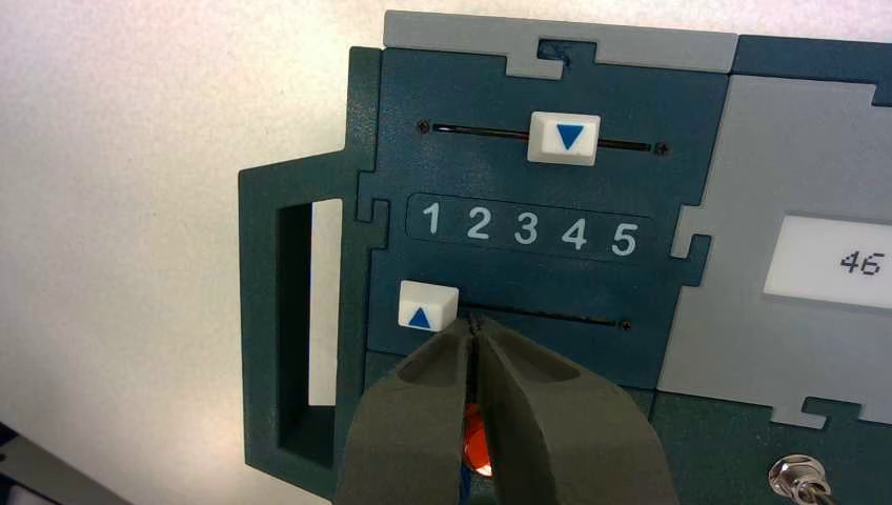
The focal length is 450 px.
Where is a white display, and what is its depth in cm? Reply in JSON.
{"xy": [831, 264], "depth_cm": 13.3}
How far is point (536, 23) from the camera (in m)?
0.13
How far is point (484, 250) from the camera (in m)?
0.14
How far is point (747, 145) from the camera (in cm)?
12.7
